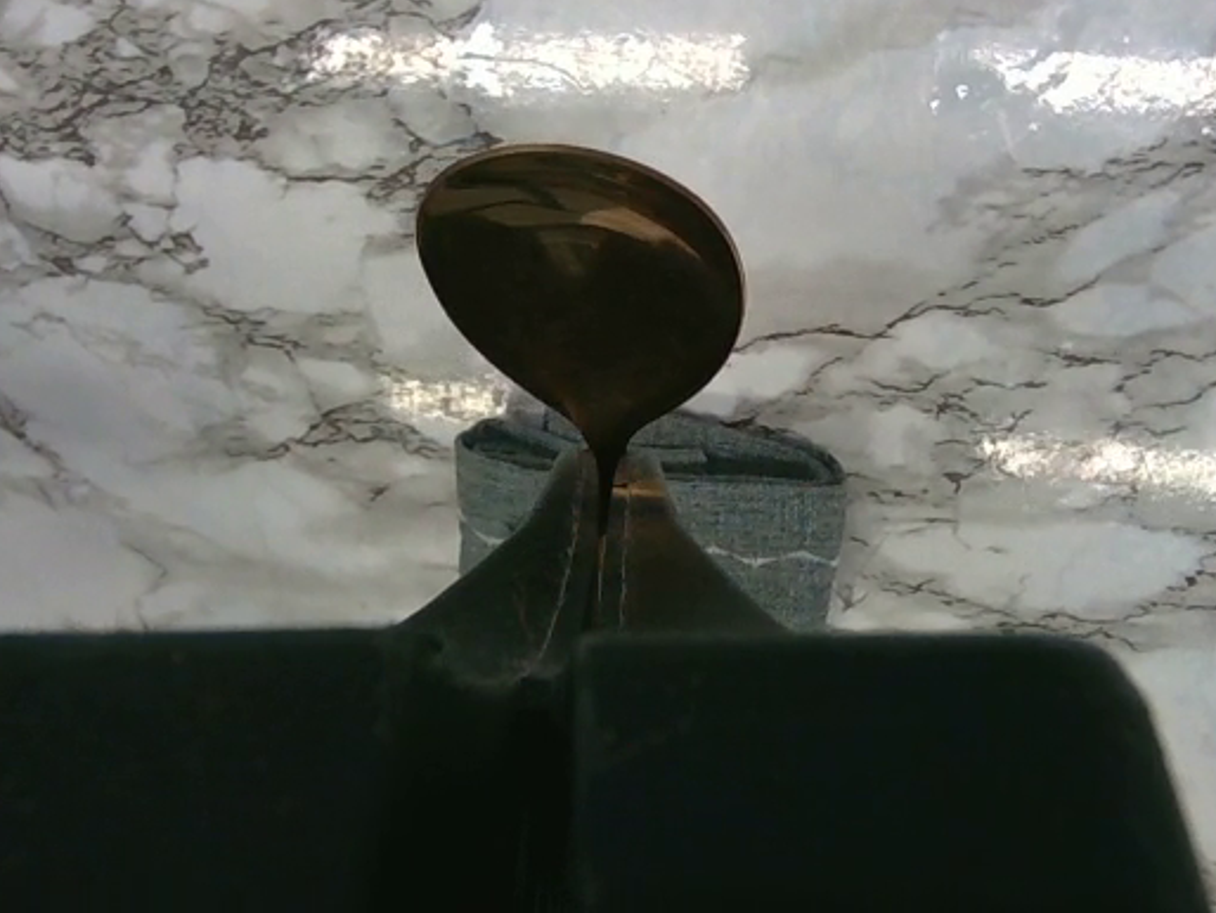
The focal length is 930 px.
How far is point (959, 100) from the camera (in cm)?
20.6
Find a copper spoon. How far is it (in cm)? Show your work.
Location: (585, 273)
Opposite edges: (493, 362), (687, 192)
Size in the image = √((687 - 493)² + (362 - 192)²) = 258 px
True size ≈ 3.5 cm
Depth = focal length × true size / size in the image = 930 × 3.5 / 258 = 12.6 cm
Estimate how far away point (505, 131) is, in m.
0.23
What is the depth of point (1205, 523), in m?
0.22
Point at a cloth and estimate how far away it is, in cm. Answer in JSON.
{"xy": [758, 493], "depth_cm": 21.1}
